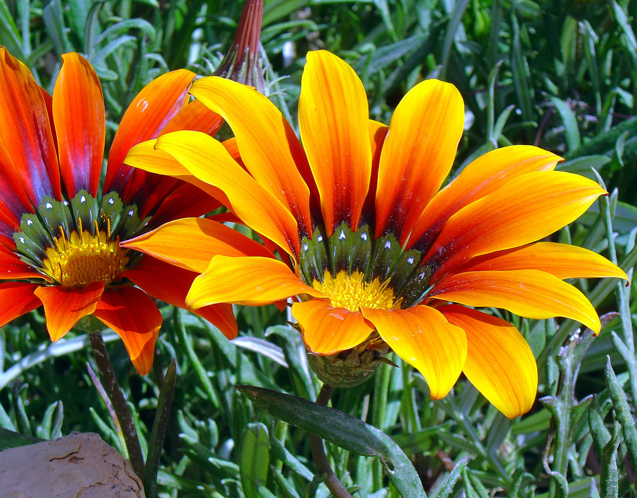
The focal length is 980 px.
need width of the sunlit petal at x=336, y=137
Round it. Answer: 1 centimeter
Please work out how wide the red petal at x=80, y=124 is. Round it. Answer: 1 centimeter
Based on this photo, what's the distance between the sunlit petal at x=336, y=137 and the red petal at x=80, y=124? Round it. Answer: 5 centimeters
